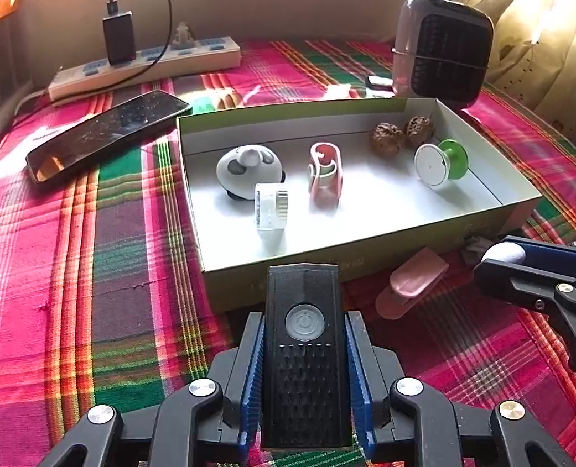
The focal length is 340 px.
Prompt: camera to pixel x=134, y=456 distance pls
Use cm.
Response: About 6.4 cm

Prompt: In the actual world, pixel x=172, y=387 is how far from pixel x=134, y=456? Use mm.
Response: About 81 mm

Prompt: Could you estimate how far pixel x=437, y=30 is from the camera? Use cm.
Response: About 28.7 cm

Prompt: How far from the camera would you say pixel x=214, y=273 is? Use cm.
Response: About 14.2 cm

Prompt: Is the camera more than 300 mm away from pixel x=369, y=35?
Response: Yep

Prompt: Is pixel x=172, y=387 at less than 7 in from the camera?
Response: Yep

